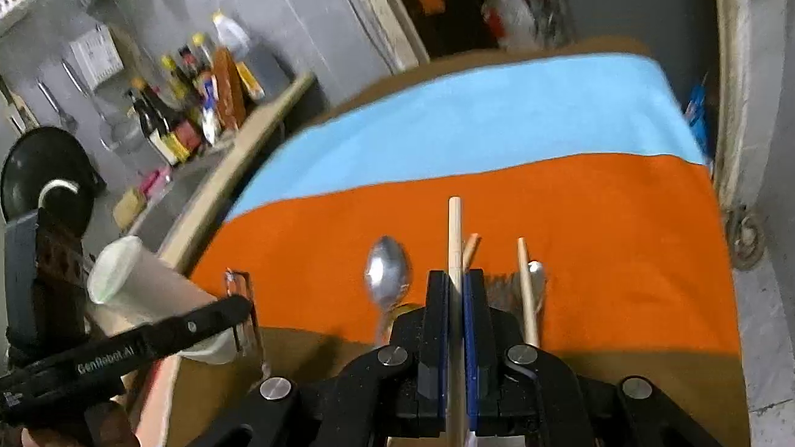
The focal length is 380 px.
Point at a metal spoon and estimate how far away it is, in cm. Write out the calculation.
Position in the image: (385, 271)
Edge pixels: (368, 254), (406, 292)
Apparent span = √((406 - 368)² + (292 - 254)²) = 54 px
True span ≈ 4.0 cm
Depth = focal length · true span / apparent span = 380 · 4.0 / 54 = 28.1 cm
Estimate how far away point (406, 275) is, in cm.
26.4
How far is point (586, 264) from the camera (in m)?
0.218
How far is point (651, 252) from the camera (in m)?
0.205
